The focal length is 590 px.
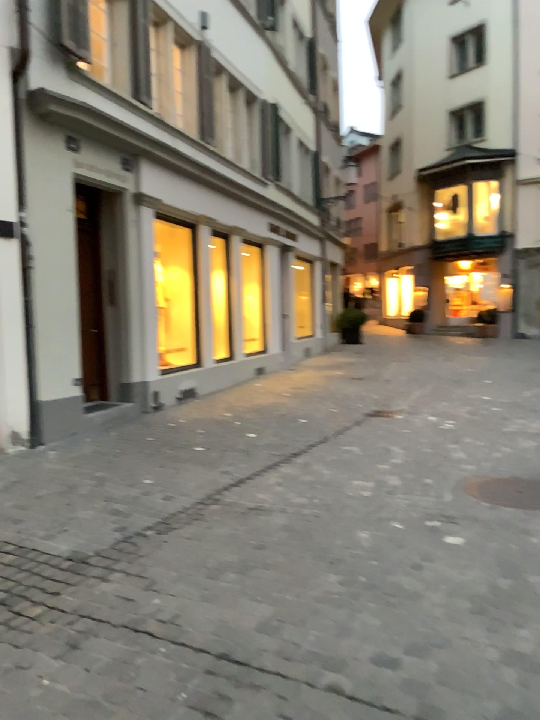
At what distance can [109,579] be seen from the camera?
9.53 feet

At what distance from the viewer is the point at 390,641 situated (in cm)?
228

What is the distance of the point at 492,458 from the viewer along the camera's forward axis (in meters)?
4.69

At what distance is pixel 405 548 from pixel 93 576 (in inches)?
62.9

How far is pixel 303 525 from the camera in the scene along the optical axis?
11.5 ft

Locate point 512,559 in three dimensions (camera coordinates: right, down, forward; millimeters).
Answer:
(1211, 1034, 2959)

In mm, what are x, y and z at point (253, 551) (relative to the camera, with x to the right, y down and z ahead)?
(-84, 1058, 3156)

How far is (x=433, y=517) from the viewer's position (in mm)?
3533

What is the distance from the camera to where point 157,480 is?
456 cm

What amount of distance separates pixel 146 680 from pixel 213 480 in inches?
97.0

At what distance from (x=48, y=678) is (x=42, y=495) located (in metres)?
2.30

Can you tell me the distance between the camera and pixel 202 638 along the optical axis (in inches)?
92.2

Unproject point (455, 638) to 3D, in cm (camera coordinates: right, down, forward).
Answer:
(72, 110, 228)

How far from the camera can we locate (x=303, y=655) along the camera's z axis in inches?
86.9

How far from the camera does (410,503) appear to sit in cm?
379
